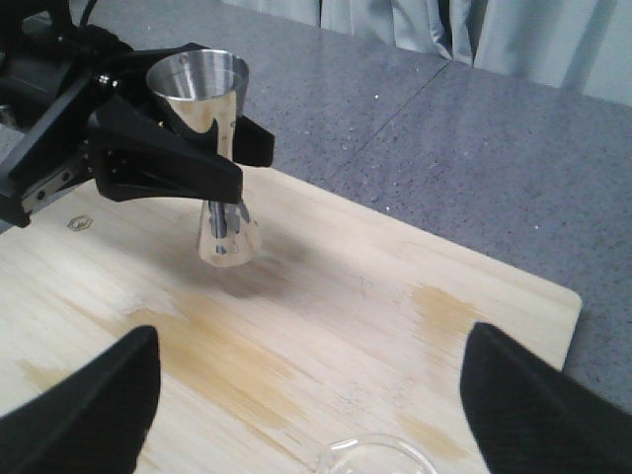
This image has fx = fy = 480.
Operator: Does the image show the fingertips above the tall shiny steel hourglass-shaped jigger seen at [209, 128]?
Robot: no
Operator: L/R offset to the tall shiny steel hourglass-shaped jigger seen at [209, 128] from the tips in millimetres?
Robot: left by 49
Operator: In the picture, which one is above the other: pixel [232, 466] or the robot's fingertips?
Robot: the robot's fingertips
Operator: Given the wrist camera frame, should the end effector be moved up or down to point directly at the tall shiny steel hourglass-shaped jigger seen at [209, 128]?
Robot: up
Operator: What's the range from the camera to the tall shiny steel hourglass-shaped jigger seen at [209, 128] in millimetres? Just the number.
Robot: 221
